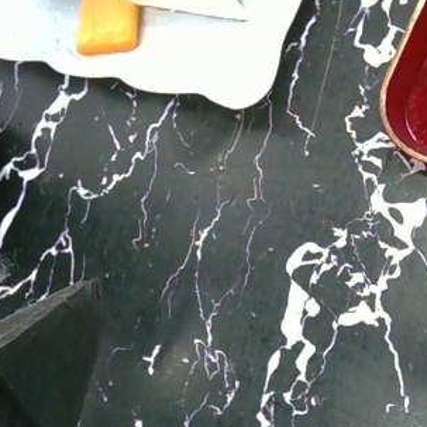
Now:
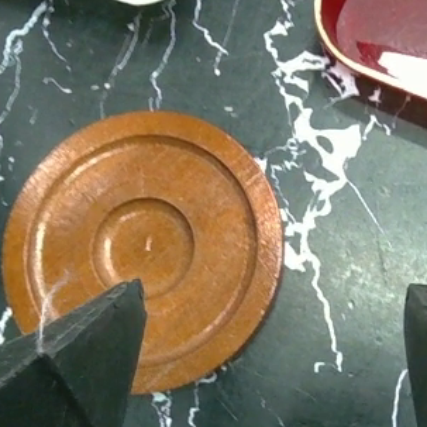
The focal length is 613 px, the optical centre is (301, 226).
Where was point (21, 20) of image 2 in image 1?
[157, 114]
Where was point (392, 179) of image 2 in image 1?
out of view
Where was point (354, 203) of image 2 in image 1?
[420, 268]
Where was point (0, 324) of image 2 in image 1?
[151, 359]
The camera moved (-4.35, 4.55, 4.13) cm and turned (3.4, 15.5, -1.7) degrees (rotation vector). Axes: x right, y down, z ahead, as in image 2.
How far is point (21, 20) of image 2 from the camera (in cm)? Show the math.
In image 1: (157, 114)
Lens distortion: small
With the camera's turn undone = (157, 114) rotated by (-3.4, -15.5, 1.7) degrees = (-29, 134)
Disparity in y = 134 - 20 = 114 px
Pixels from centre = 134 - 226 = -92 px
Depth = (focal length · move down - pixels from centre · move ahead) / disparity = (613 · 4.55 - (-92) · 4.13) / 114 = (2789.15 - (-379.96)) / 114 = 3169.11 / 114 = 27.8 cm
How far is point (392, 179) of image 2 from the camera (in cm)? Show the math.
In image 1: out of view, so can't triangulate
Estimated depth ≈ 24.3 cm
